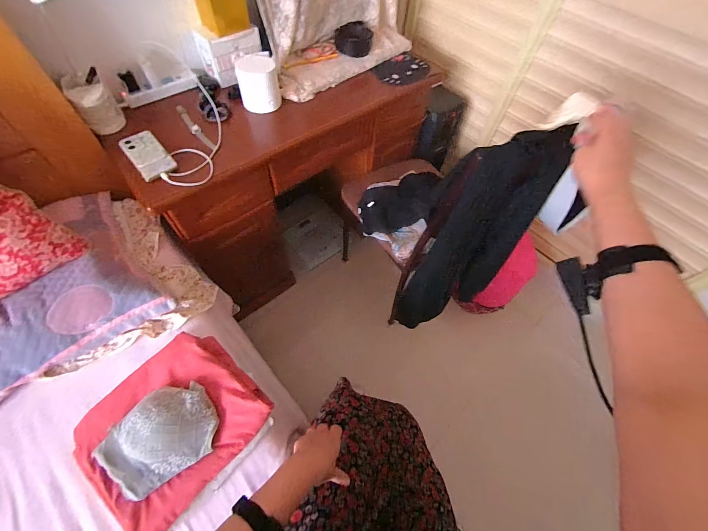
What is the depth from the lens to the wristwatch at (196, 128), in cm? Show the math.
Edge pixels: (176, 106), (212, 150)
Physical span across the view ≈ 15.0 cm
Span in pixels = √((212 − 176)² + (150 − 106)²) = 57 px
Focal length ≈ 300 px
Depth = focal length × physical span ÷ span in pixels = 300 × 15.0 ÷ 57 = 78.9 cm
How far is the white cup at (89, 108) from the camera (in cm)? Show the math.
Edge pixels: (68, 74), (113, 134)
Physical span across the view ≈ 18.5 cm
Span in pixels = √((113 − 68)² + (134 − 74)²) = 75 px
Depth = focal length × physical span ÷ span in pixels = 300 × 18.5 ÷ 75 = 74.0 cm
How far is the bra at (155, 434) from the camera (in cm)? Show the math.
Edge pixels: (106, 474), (211, 401)
Physical span across the view ≈ 22.6 cm
Span in pixels = √((211 − 106)² + (474 − 401)²) = 128 px
Depth = focal length × physical span ÷ span in pixels = 300 × 22.6 ÷ 128 = 53.0 cm
